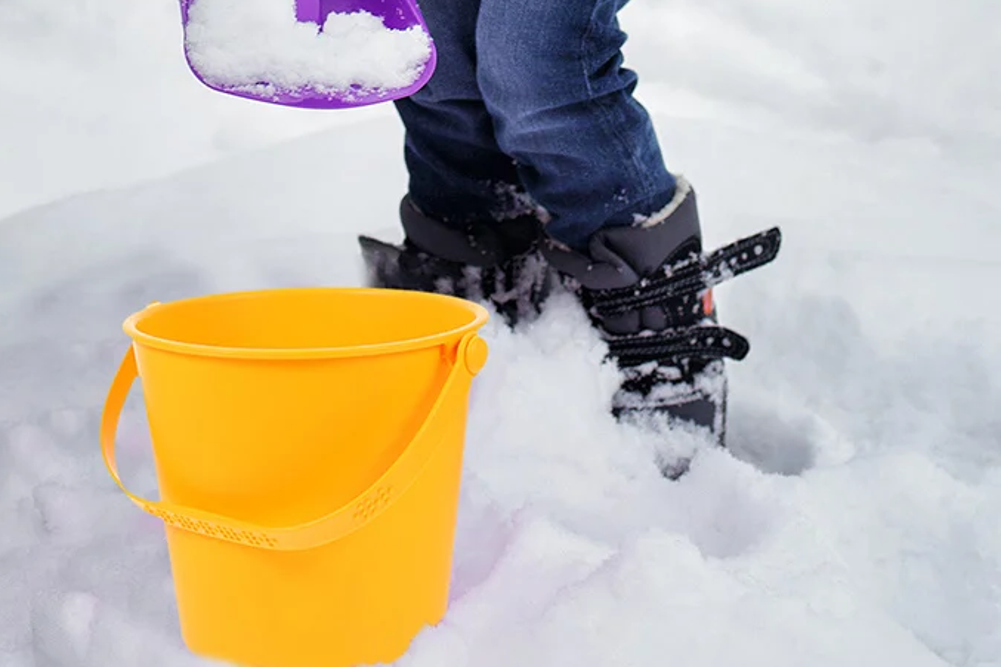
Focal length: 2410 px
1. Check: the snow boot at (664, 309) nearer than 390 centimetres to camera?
Yes
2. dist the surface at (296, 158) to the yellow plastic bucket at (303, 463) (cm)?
84.3
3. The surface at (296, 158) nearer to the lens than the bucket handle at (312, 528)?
No
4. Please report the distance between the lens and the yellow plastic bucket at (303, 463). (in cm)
130.2
